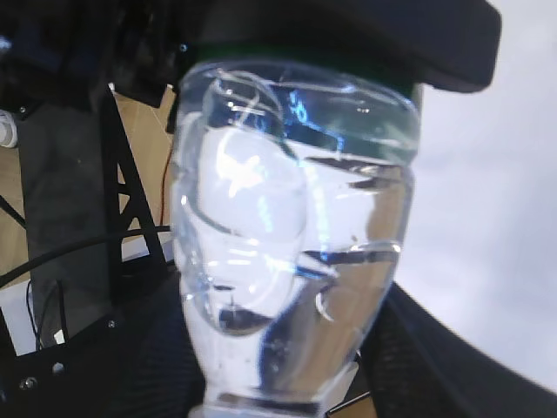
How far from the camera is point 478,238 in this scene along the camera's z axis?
1.062ft

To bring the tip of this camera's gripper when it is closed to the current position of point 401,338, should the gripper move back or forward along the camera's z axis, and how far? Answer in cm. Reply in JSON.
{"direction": "back", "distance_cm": 3.6}

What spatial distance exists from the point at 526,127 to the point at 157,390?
0.32 metres

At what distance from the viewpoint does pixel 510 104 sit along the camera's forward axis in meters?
0.32

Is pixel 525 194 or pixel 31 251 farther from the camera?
pixel 31 251

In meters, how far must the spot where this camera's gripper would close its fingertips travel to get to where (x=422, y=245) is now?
0.24

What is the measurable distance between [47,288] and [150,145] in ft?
3.49

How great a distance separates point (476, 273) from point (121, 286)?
0.39 m

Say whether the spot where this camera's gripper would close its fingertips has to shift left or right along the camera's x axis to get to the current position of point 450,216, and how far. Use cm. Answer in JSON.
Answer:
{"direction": "right", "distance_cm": 13.3}

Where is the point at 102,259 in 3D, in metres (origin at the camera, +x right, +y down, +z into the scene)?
(-0.201, 0.075, 0.485)

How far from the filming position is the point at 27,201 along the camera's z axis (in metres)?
0.47

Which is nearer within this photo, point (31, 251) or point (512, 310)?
point (512, 310)

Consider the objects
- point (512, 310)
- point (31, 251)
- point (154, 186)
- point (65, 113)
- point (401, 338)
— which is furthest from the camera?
point (154, 186)

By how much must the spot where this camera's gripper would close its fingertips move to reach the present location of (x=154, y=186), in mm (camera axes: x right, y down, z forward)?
(-439, -47, 1375)

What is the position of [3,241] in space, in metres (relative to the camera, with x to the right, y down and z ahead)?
(-0.925, 0.163, 1.442)

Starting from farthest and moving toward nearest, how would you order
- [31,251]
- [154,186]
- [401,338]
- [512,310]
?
[154,186]
[31,251]
[512,310]
[401,338]

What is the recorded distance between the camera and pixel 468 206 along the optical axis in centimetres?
32.8

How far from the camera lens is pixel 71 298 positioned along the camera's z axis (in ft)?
1.63

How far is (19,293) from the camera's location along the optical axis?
1.749 ft

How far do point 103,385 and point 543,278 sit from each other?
0.32 meters

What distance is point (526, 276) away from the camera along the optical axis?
310 millimetres

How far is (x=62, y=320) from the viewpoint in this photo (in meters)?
0.50

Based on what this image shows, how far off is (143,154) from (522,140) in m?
1.38

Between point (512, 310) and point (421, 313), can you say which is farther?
point (512, 310)

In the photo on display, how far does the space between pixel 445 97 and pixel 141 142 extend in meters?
1.35

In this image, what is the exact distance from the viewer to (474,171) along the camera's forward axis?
32.9cm

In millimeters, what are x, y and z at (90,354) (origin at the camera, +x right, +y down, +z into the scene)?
(-34, 29, 78)
